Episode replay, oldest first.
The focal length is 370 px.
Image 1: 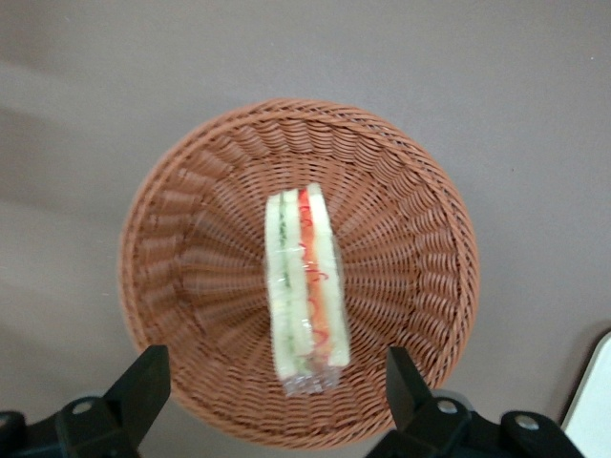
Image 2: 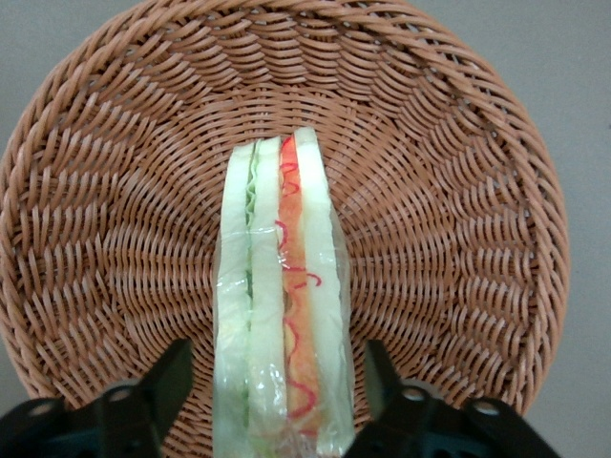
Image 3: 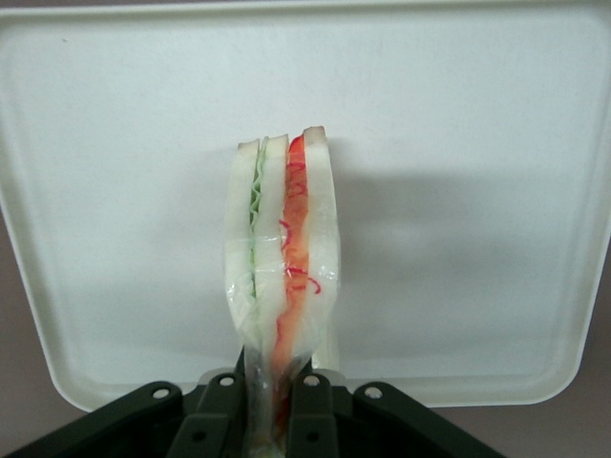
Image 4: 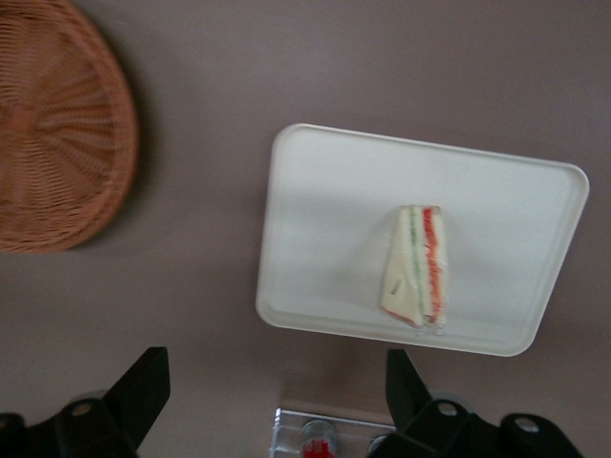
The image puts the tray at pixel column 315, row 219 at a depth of 46 cm.
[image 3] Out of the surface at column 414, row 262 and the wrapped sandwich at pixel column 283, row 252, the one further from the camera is the surface at column 414, row 262.
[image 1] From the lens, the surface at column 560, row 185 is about 33 cm away.
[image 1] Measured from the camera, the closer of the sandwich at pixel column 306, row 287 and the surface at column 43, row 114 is the sandwich at pixel column 306, row 287.
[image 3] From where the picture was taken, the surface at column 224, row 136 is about 22 cm away.
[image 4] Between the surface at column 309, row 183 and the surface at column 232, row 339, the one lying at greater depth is the surface at column 232, row 339.
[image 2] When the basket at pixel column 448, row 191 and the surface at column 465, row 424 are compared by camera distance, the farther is the basket at pixel column 448, row 191.
